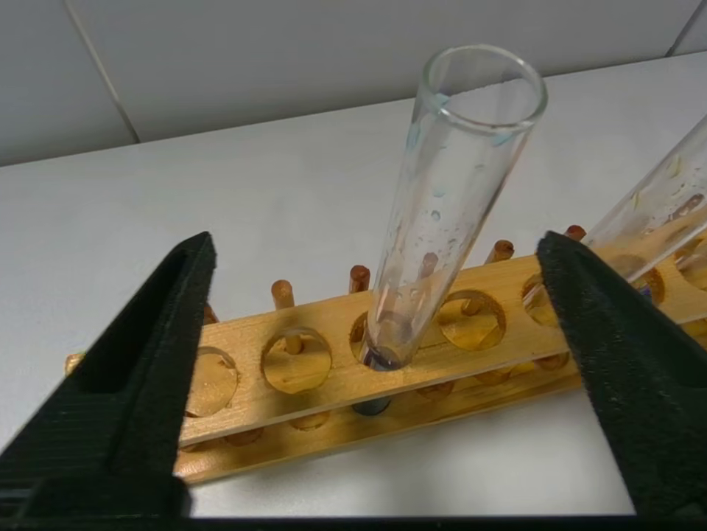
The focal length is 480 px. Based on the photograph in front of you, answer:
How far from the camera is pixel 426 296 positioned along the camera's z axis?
0.111m

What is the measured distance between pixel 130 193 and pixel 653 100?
0.365 meters

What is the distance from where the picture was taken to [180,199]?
29.4cm

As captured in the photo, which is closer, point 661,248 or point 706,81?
point 661,248

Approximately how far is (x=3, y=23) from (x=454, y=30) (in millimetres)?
262

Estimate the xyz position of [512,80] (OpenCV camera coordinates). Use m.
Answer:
(0.024, -0.028, 0.072)

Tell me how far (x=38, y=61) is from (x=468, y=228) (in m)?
0.291

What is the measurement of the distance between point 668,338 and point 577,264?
0.025m

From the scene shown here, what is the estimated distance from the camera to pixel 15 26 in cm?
24.7

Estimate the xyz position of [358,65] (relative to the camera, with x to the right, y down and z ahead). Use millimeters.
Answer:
(3, -134, 317)

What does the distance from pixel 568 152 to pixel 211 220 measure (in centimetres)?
23.5

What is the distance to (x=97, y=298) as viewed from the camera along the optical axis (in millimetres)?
259

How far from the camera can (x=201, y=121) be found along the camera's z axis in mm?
327

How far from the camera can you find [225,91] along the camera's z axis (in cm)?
31.2

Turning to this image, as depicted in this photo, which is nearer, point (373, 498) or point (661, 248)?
point (661, 248)

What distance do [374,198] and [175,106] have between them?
14.9 centimetres

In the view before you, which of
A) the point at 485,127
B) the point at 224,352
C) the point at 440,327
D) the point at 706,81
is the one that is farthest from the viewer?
the point at 706,81

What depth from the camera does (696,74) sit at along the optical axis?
35.6 cm

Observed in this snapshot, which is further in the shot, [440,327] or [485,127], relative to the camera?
[440,327]

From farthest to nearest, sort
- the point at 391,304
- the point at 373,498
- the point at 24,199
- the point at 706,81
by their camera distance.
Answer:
the point at 706,81 → the point at 24,199 → the point at 373,498 → the point at 391,304

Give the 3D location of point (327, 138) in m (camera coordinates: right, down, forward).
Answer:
(-0.018, -0.086, 0.322)

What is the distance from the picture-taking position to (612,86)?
0.349m

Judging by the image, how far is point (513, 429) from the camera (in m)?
0.225
